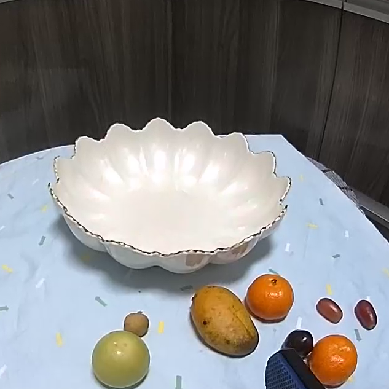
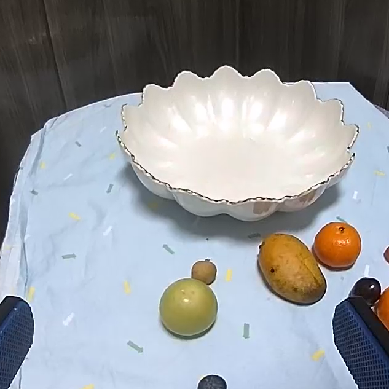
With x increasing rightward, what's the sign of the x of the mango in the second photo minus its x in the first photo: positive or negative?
positive
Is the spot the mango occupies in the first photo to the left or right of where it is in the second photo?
left
